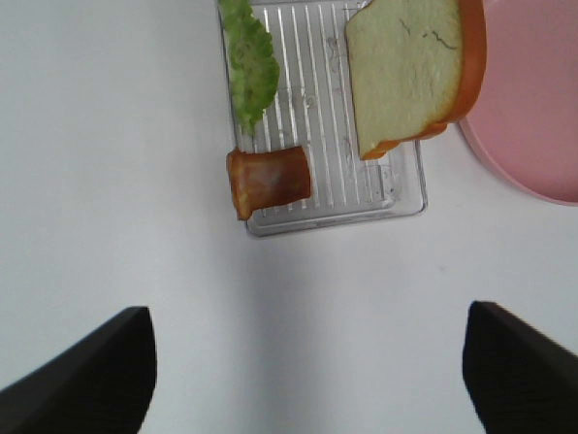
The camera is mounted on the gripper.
What left-right shift would put the TCP in line with the plate near [541, 123]? In mm, please. Use a full sentence. Laterally, the plate near [541, 123] lies away from the gripper tips by 206 mm to the right.
Q: lateral offset of the slice near [417, 50] from the end effector's fingertips. In mm, please. Use a full sentence. The lateral move that lines the hand up with the slice near [417, 50] is 72 mm to the right.
What advance is still needed to bring the fingertips level with the slice near [417, 50]? In mm, please. Use a full sentence. Projected onto the approach axis, the distance from the fingertips to the slice near [417, 50] comes to 217 mm.
